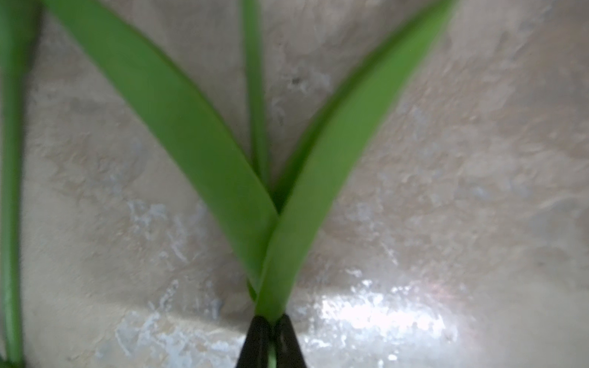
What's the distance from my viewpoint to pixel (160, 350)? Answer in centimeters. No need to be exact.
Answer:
10 centimeters
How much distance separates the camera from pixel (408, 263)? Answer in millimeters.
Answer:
91 millimeters
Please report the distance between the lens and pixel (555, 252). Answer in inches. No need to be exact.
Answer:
4 inches
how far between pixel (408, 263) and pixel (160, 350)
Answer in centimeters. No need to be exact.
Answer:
10 centimeters
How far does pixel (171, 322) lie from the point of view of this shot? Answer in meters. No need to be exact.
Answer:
0.09 meters
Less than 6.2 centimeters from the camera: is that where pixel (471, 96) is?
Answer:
No
